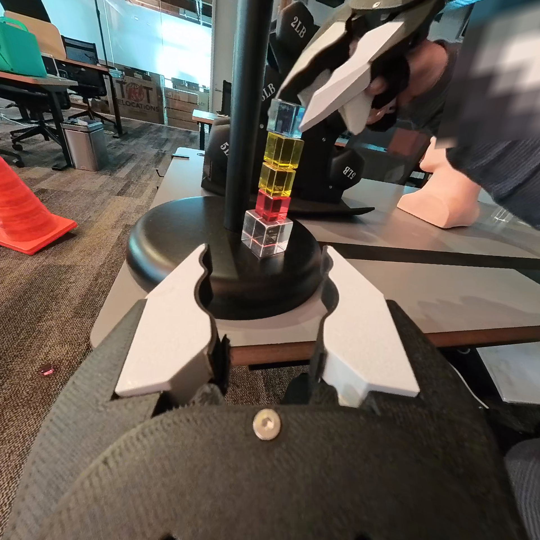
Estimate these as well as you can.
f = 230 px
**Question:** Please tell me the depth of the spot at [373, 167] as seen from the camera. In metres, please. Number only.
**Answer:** 1.29

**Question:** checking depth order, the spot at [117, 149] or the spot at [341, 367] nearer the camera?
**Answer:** spot at [341, 367]

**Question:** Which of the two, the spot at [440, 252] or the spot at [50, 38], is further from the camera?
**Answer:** spot at [50, 38]

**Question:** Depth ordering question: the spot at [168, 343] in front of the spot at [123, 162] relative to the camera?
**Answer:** yes

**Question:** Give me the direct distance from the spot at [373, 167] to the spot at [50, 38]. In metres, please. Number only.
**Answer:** 2.88

